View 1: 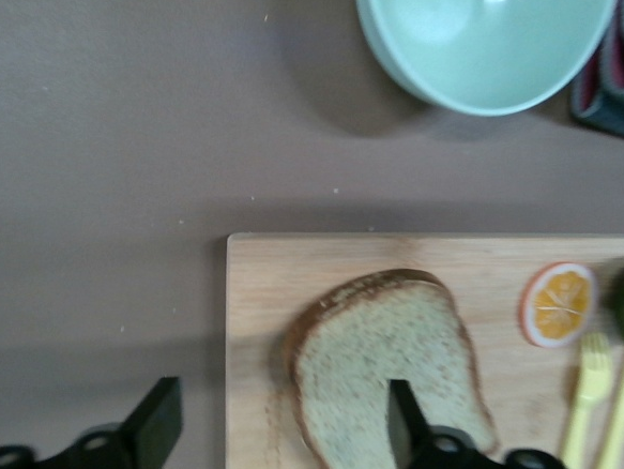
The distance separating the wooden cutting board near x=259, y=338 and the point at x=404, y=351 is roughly eight centimetres.
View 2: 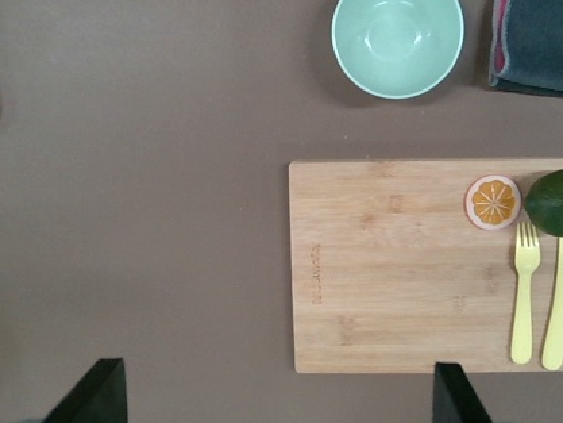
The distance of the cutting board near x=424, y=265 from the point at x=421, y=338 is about nine centimetres.
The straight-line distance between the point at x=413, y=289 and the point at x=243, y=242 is nineteen centimetres.
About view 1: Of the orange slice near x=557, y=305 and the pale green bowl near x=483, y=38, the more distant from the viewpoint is the orange slice.
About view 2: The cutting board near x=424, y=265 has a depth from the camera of fifty-six centimetres.
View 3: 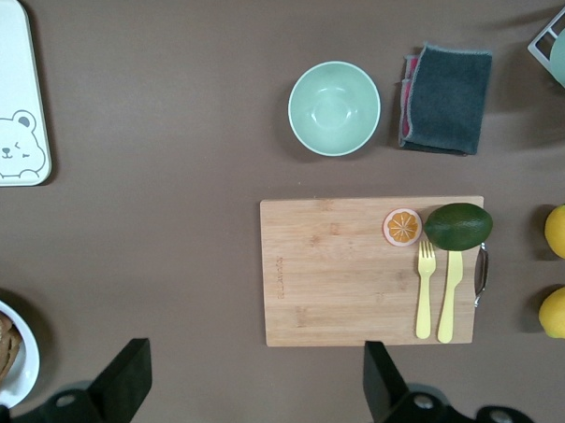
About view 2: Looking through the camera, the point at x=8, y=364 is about sixty-five centimetres away.
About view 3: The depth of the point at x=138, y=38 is fifty-three centimetres.
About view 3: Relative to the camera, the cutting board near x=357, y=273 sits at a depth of fifty-six centimetres.
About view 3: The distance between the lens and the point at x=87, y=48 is fifty-three centimetres.
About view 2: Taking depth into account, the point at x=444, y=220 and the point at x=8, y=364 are fifty-three centimetres apart.
